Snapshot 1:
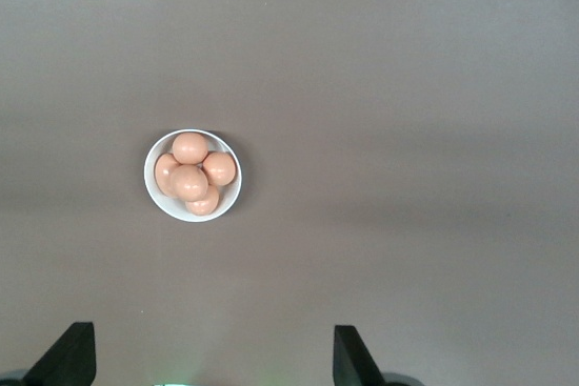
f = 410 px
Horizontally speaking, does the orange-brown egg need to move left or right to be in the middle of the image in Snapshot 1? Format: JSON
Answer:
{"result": "right"}
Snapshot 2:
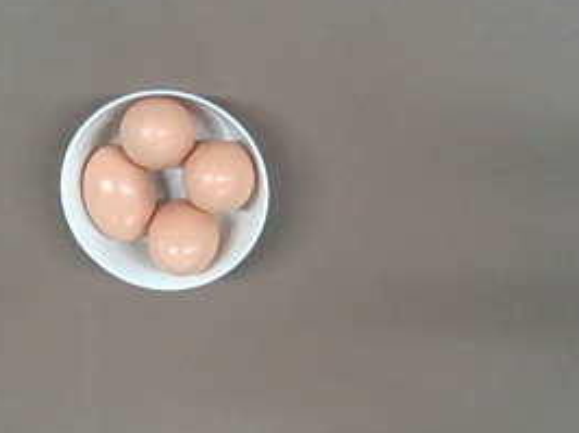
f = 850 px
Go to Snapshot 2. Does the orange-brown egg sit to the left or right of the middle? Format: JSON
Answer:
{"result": "left"}
